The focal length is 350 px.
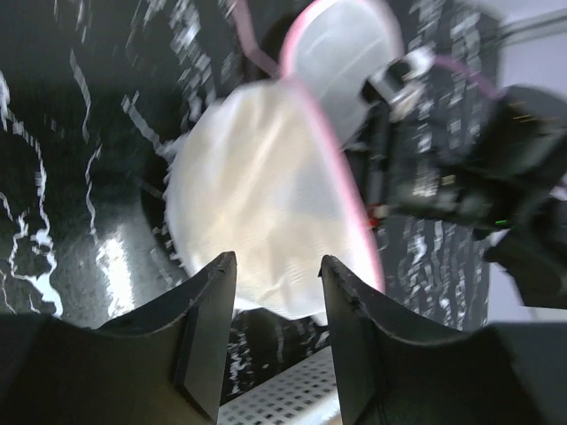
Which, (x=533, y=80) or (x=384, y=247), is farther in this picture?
(x=533, y=80)

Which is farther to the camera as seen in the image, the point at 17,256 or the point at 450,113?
the point at 450,113

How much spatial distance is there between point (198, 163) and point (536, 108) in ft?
0.763

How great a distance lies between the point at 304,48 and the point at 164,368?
0.329 m

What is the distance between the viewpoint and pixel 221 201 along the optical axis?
24.4cm

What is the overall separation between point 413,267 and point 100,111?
1.432 ft

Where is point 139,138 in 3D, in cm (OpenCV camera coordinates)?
(-10.6, -5.6, 25.0)

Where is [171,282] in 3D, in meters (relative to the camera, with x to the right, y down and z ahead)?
(-0.091, 0.054, 0.278)

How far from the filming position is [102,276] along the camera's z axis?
245 millimetres

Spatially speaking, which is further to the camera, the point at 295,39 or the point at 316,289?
the point at 295,39

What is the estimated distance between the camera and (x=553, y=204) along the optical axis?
24.7 cm

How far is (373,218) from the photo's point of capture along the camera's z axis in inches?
10.62

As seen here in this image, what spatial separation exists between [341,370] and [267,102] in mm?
199

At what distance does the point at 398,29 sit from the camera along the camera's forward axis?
0.416 metres

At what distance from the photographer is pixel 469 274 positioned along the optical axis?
620mm

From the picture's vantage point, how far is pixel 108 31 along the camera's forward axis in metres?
0.229

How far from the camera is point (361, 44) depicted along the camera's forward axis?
37.6 centimetres
